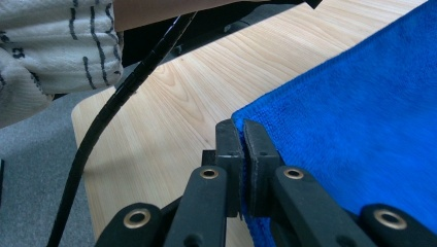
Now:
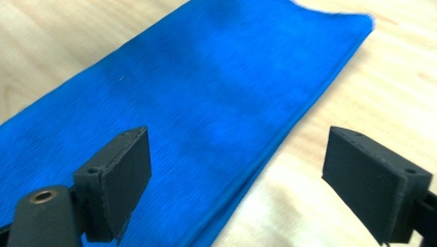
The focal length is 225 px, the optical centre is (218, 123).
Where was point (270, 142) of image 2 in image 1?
out of view
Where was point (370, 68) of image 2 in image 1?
out of view
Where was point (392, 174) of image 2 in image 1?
on the gripper
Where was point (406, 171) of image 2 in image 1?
on the gripper
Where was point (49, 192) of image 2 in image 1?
on the gripper
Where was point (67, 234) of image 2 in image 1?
on the gripper
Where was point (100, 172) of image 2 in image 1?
on the gripper
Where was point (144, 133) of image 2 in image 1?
on the gripper
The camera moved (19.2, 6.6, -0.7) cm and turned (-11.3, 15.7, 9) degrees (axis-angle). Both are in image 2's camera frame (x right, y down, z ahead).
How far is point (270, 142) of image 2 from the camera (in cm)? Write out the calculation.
In image 1: out of view, so can't triangulate
Depth by eye ≈ 14.8 cm
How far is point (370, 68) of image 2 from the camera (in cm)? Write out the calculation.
In image 1: out of view, so can't triangulate
Depth by eye ≈ 18.5 cm
